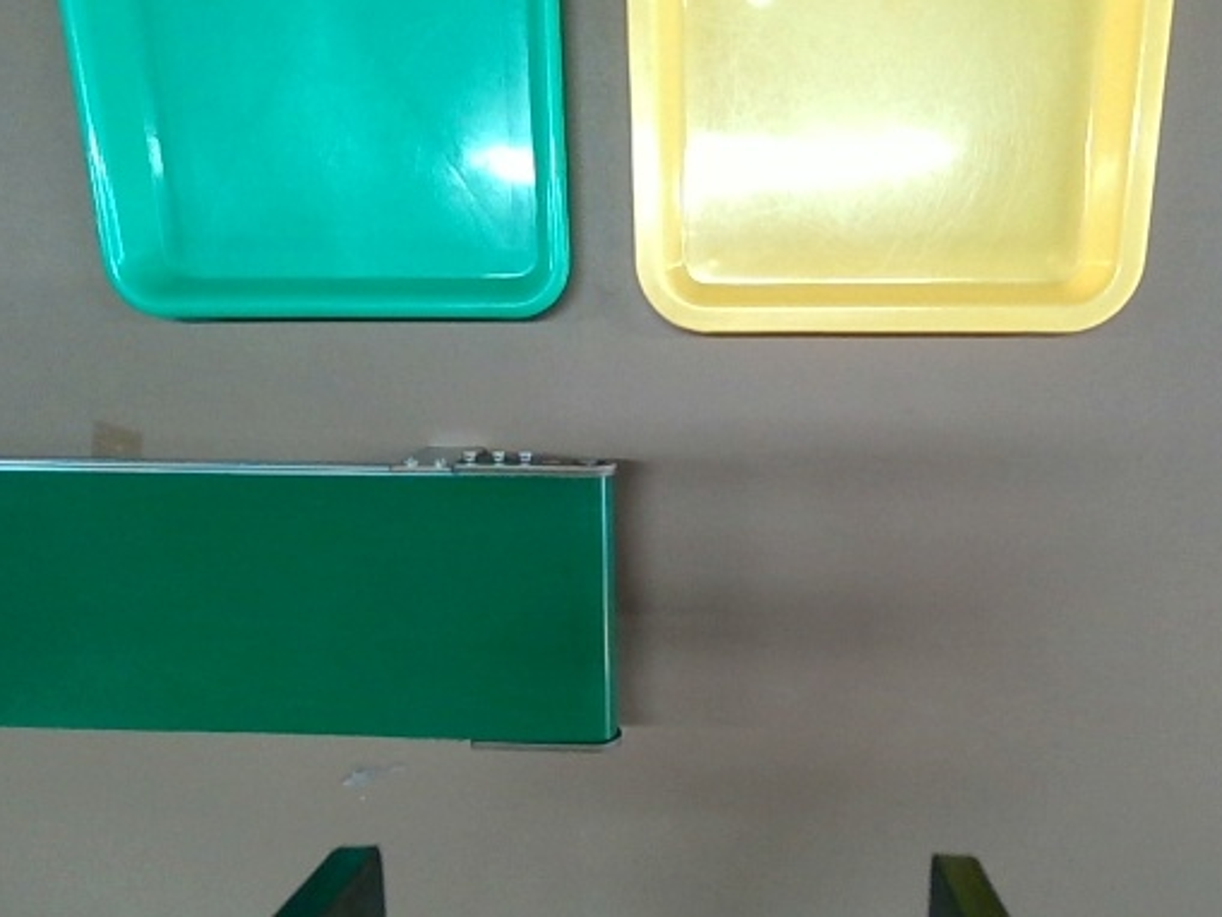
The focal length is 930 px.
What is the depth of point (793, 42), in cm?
47.8
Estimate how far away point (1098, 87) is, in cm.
47.7
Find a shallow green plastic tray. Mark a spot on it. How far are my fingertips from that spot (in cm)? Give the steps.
Where the fingertips would meet: pixel (665, 877), depth ≈ 16.4 cm
Shallow green plastic tray: pixel (322, 138), depth ≈ 49.9 cm
Ahead = object depth - fingertip depth = 49.9 - 16.4 = 33.5 cm
Right of the fingertips ≈ -20.8 cm
Down from the fingertips ≈ -27.7 cm
Straight-line distance = √(ahead² + right² + down²) = √(33.5² + (-20.8)² + (-27.7)²) = 48.2 cm
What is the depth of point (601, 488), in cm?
48.0
